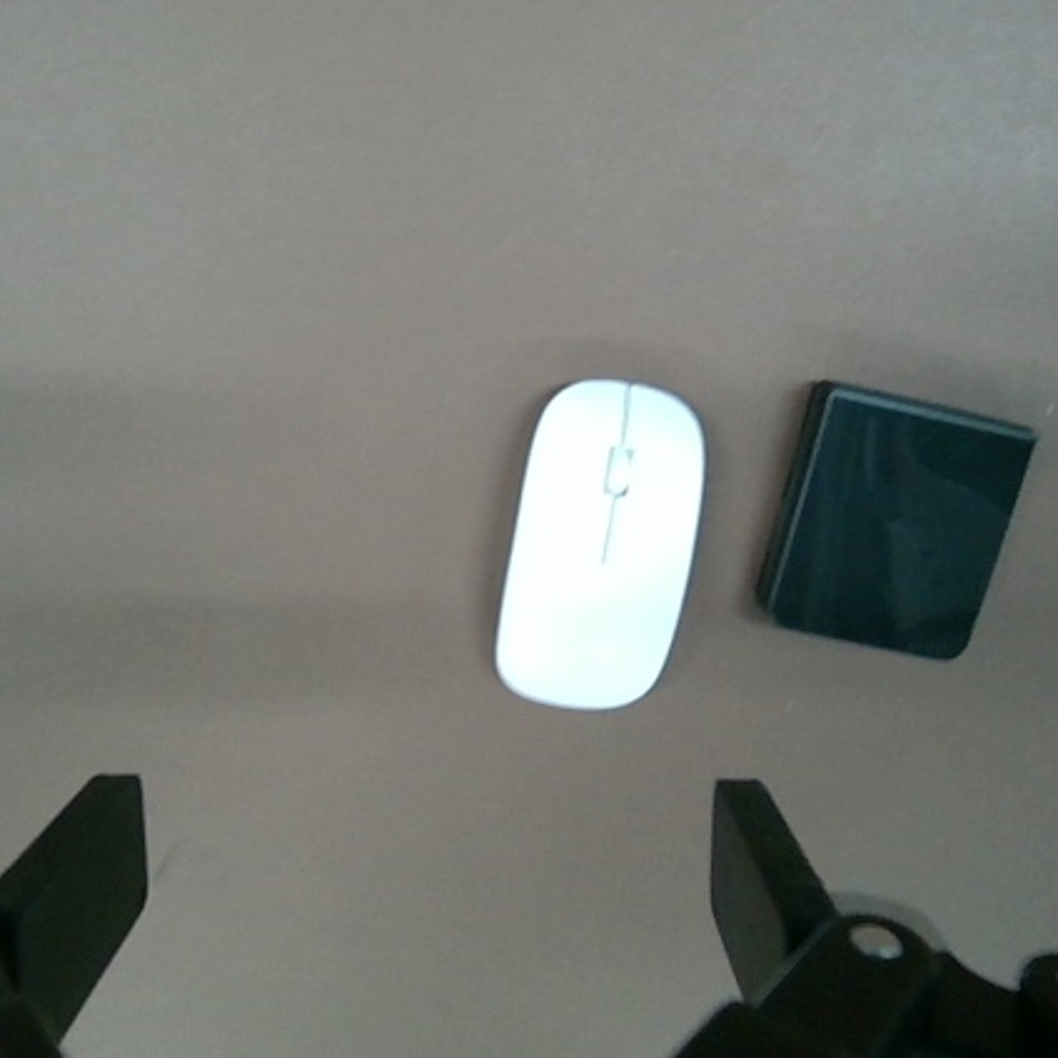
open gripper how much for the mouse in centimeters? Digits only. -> 5.7
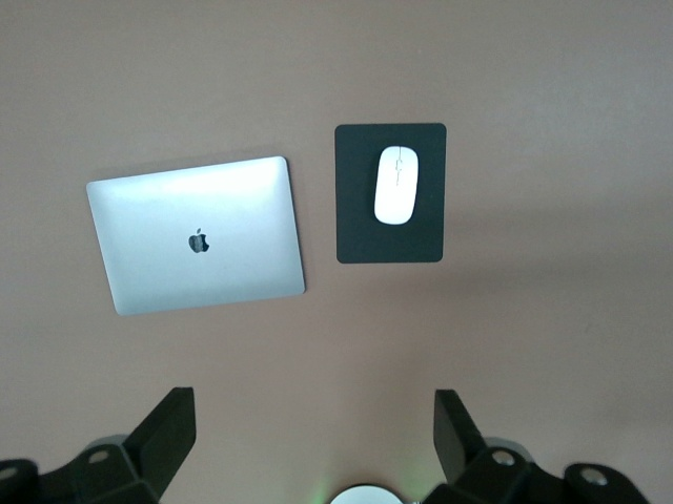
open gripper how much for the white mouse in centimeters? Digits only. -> 5.8
